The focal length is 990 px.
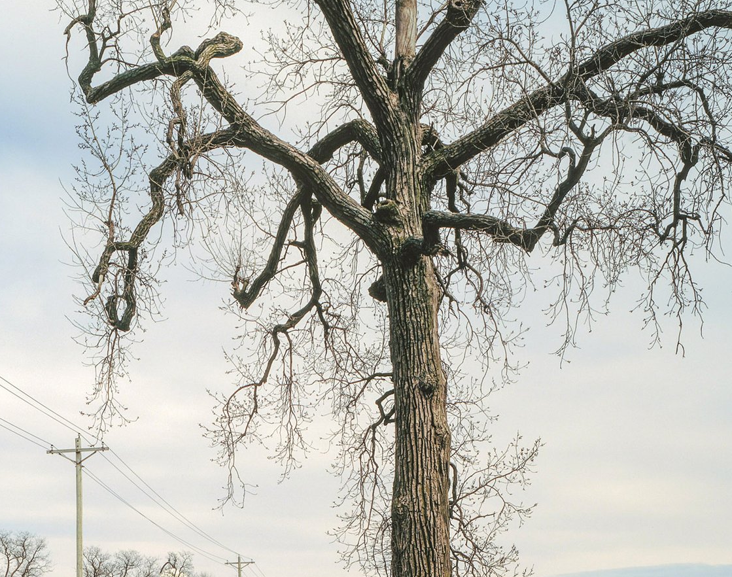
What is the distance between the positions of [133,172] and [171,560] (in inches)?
2507

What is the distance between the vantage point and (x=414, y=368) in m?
11.7

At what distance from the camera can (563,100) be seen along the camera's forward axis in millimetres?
10356

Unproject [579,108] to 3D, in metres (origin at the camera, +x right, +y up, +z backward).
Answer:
(2.29, 1.95, -10.42)

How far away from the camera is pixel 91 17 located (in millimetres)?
11577

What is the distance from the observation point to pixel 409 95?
1270 cm

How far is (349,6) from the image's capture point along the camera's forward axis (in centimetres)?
1222

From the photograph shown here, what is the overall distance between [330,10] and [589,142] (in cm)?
387

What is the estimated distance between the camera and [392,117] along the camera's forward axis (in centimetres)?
1250

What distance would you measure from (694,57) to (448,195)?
14.2ft

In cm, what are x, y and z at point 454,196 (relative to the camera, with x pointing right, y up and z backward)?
(123, 130, -1354)

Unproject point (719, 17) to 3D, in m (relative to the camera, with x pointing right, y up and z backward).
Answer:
(3.98, 3.06, -10.81)

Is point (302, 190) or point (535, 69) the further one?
point (302, 190)

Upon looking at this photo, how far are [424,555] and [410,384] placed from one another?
6.14ft

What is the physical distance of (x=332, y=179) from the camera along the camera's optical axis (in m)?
12.4

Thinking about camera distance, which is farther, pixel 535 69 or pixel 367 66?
pixel 367 66

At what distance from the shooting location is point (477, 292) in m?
14.1

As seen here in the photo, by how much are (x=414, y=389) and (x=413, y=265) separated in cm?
151

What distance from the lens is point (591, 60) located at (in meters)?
10.3

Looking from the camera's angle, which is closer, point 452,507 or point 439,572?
point 439,572

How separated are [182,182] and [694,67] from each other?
5.84 m
